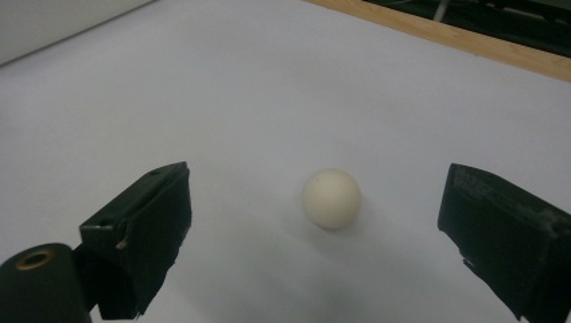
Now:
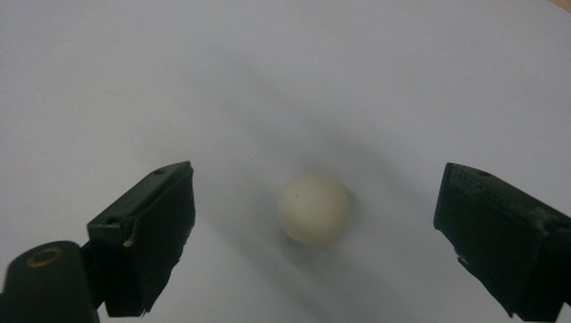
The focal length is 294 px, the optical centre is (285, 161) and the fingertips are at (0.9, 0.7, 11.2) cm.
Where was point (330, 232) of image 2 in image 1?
[343, 218]
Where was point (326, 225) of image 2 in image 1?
[339, 212]
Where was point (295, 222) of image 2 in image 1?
[314, 208]
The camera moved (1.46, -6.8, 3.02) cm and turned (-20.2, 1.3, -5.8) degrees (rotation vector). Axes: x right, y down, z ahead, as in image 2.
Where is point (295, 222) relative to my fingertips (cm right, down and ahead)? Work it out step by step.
In image 1: (314, 208)
Lens distortion: small
Corrected for the turn = (314, 208) rotated by (20.2, -1.3, 5.8) degrees = (308, 106)
Parallax in y = 106 − 222 = -116 px
Pixels from centre = 106 − 161 = -55 px
Depth = (focal length × move down − pixels from centre × move ahead) ÷ parallax = (294 × (-6.8) − (-55) × 3.02) ÷ (-116) = (-1999.2 − (-166.1)) ÷ (-116) = -1833.1 ÷ (-116) = 15.8 cm
Right of the camera = (x − centre x) × depth ÷ focal length = (295 − 285) × 15.8 ÷ 294 = 0.5 cm
Down from the camera = (y − centre y) × depth ÷ focal length = (222 − 161) × 15.8 ÷ 294 = 3.3 cm
Offset = (right, down, depth) − fingertips = (0.5, 3.3, 15.8) − (0.9, 0.7, 11.2) = (-0.4, 2.6, 4.6) cm
Would the fingertips close on that exact spot? no
